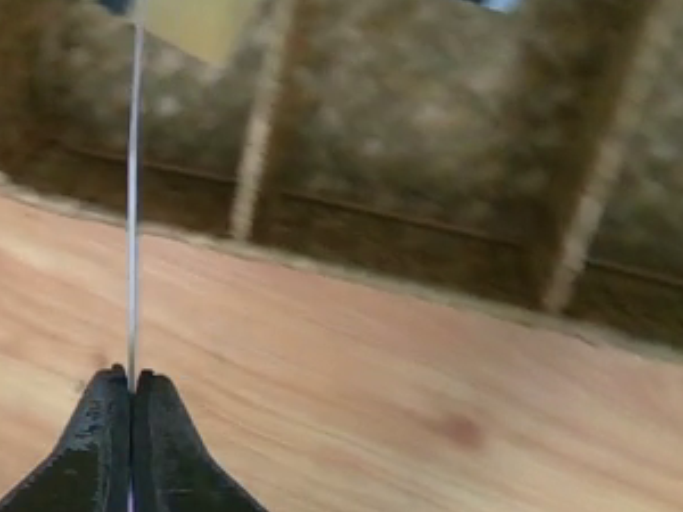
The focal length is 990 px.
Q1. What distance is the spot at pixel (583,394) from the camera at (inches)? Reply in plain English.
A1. 13.6 inches, roughly.

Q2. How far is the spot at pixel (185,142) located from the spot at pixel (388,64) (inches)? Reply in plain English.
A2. Roughly 2.7 inches in a straight line.

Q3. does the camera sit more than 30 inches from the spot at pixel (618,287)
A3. No

